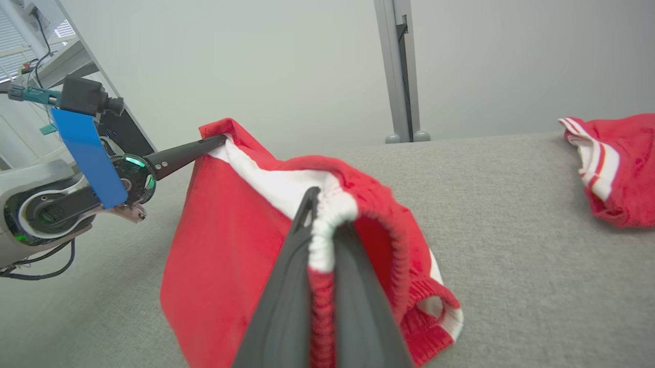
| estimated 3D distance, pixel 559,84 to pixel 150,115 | 122cm |
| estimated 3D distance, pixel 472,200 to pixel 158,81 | 98cm |
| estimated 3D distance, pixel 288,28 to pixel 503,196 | 58cm |
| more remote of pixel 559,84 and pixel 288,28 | pixel 288,28 |
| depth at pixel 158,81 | 82cm |
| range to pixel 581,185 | 21cm |
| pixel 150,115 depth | 94cm |
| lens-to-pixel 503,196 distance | 22cm |
